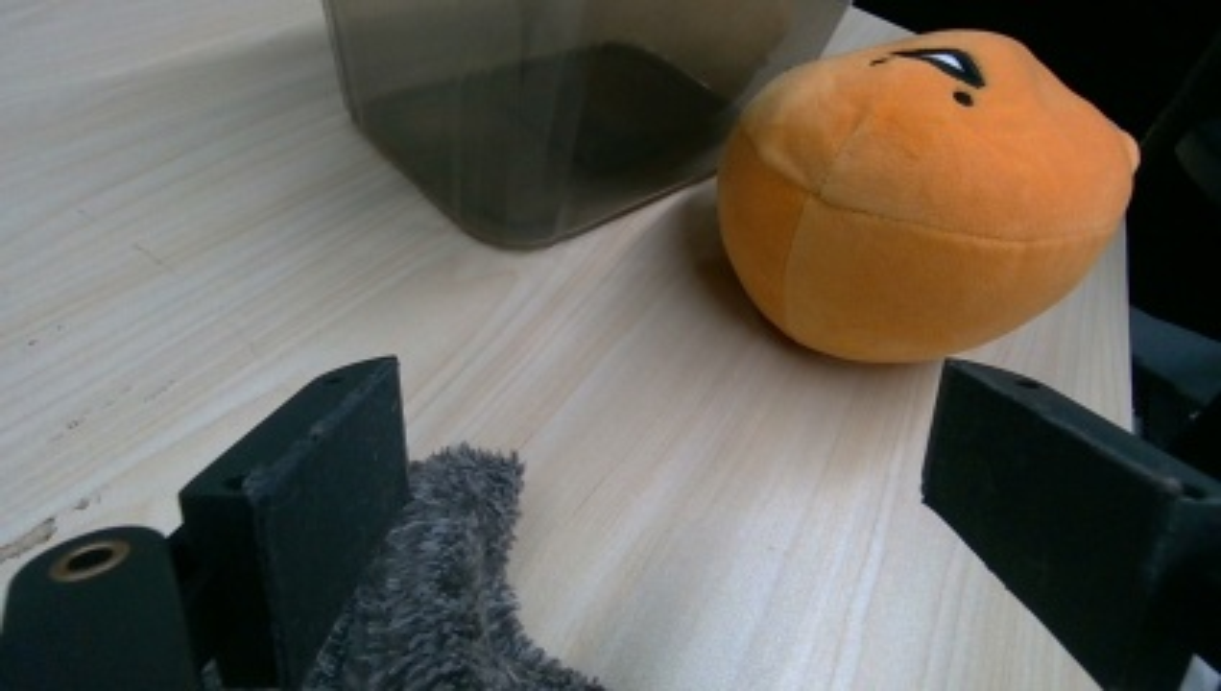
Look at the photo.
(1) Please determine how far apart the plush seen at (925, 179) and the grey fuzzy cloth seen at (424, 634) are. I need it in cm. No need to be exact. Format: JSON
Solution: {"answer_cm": 16}
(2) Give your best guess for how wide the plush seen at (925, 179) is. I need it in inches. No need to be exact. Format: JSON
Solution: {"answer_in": 4}
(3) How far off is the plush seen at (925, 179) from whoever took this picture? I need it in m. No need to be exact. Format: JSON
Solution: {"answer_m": 0.17}
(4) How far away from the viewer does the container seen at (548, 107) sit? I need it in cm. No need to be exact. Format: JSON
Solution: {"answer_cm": 19}
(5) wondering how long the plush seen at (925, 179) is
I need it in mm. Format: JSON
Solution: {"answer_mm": 133}
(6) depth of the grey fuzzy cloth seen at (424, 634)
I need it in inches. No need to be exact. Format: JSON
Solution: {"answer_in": 4}
